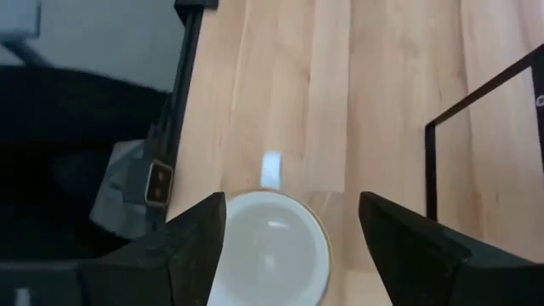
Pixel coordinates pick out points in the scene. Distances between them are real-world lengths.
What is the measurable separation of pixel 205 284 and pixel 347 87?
296mm

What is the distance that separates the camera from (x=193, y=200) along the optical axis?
30.4cm

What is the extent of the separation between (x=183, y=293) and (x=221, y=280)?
11.9cm

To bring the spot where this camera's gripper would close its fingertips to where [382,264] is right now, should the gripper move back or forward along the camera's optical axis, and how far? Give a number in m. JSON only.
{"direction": "back", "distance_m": 0.020}

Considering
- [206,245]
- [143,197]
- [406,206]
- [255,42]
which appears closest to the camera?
[206,245]

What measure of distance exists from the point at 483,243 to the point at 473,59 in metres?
0.352

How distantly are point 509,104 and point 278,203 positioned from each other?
30.9 cm

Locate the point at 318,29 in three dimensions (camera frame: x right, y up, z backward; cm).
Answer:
(6.3, 16.0, -35.0)

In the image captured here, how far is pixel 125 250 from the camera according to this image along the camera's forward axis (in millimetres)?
61

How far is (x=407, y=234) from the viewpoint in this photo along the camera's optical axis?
75 millimetres

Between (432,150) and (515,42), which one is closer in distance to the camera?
(432,150)

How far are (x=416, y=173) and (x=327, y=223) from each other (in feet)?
0.366

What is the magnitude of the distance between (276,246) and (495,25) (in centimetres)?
38.6

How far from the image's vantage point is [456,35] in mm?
336

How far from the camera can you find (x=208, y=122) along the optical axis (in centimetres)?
32.6

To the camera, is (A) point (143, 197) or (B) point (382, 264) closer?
(B) point (382, 264)

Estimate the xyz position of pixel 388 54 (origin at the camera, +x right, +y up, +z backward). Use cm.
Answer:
(14.6, 12.2, -33.5)

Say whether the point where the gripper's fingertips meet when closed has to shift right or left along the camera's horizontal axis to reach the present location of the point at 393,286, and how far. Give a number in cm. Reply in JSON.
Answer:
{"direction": "right", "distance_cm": 2.7}

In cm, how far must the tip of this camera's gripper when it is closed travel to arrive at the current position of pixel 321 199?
19.5

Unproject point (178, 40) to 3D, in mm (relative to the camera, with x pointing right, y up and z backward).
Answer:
(-131, 165, -394)

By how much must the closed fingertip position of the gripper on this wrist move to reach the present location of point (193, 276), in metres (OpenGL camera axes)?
(-0.030, -0.014, 0.038)

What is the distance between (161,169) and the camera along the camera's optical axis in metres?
0.284

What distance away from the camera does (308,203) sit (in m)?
0.296

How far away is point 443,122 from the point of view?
0.309 metres

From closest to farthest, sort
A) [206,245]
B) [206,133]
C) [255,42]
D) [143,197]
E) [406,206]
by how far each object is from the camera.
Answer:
1. [206,245]
2. [143,197]
3. [406,206]
4. [206,133]
5. [255,42]

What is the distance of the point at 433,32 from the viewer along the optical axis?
339 mm

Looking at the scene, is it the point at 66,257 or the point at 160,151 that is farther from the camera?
the point at 66,257
